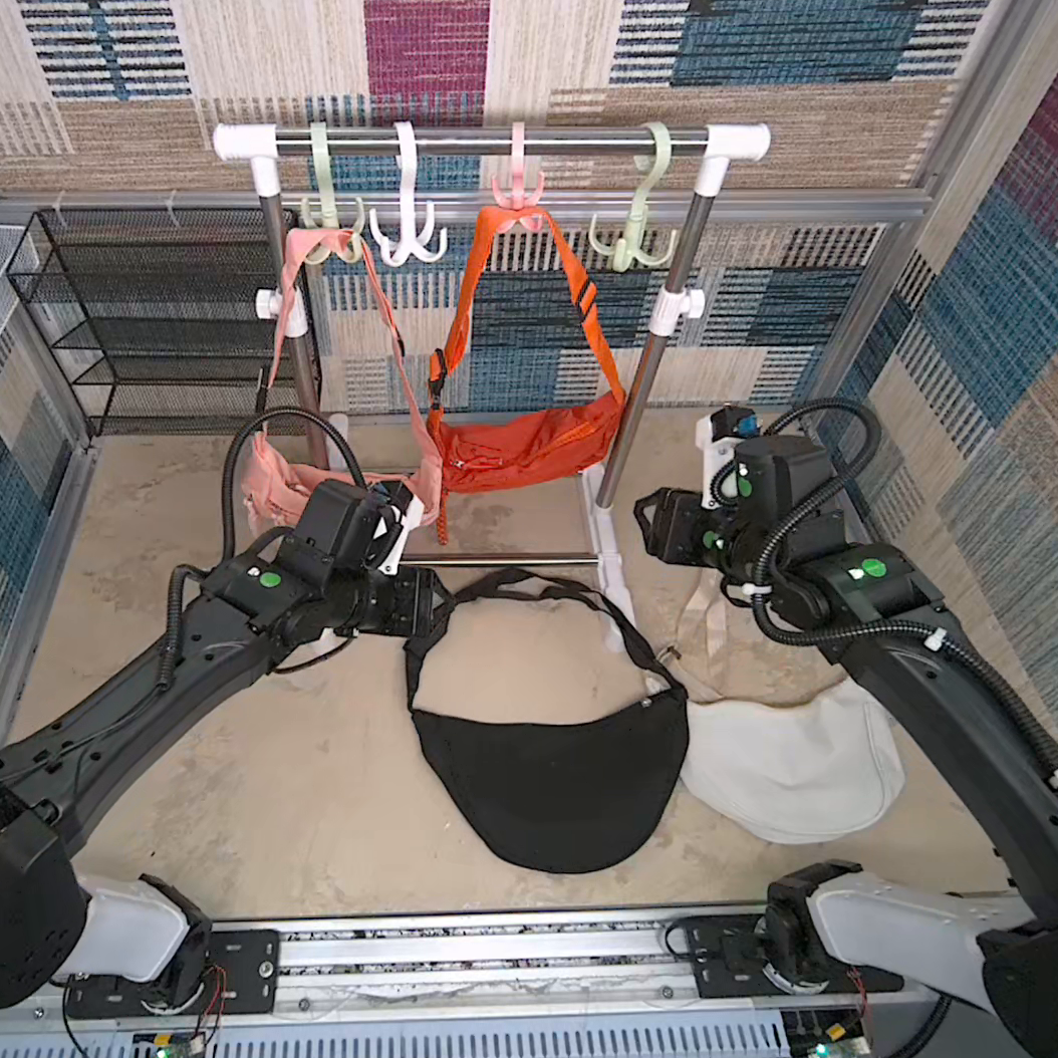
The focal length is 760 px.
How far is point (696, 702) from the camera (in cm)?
89.7
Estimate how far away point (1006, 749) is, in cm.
44.3
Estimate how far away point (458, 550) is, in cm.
107.2
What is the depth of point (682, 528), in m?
0.681
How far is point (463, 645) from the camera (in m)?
0.975
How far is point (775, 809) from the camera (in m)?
0.829
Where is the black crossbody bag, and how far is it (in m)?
(564, 795), 0.829 m
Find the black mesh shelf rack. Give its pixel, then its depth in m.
(172, 299), 1.092 m
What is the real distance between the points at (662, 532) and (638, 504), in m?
0.070
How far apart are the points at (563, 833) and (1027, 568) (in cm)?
58.3
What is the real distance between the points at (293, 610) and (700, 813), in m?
0.552
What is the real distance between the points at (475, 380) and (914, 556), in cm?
66.5
